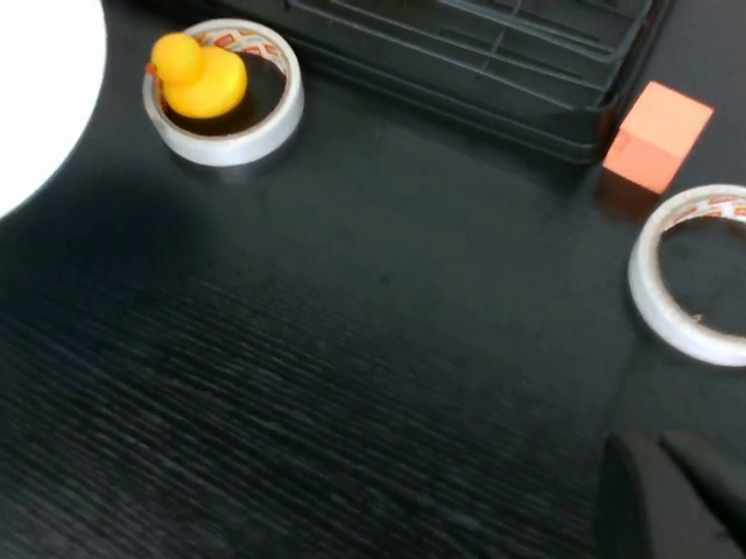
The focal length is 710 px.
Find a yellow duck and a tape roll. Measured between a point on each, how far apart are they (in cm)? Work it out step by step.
Yellow duck: at (203, 78), depth ≈ 41.9 cm
Tape roll: at (705, 344), depth ≈ 34.8 cm
Gap in the image plane ≈ 30.3 cm
Depth gap = 41.9 - 34.8 = 7.1 cm
Straight-line distance = √(gap in the image plane² + depth gap²) = √(30.3² + 7.1²) = 31.1 cm
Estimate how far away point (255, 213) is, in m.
0.405
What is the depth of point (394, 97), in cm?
43.1
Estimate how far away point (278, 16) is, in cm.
44.1
